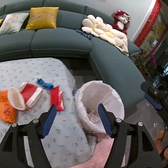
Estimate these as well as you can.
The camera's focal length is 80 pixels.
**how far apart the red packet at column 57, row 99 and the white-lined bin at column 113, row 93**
approx. 296 millimetres

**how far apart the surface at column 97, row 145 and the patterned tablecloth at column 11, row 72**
approx. 539 millimetres

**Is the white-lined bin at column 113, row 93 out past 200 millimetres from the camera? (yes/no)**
yes

